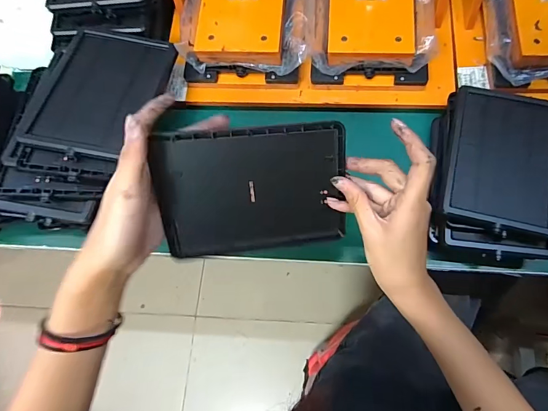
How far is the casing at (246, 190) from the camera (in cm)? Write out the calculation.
Endpoints: (152, 185), (345, 173)
True size: about 17.5 cm
Apparent size = sqrt((345 - 152)^2 + (185 - 173)^2) = 193 px
Focal length: about 360 px
Depth = focal length * true size / apparent size = 360 * 17.5 / 193 = 32.6 cm
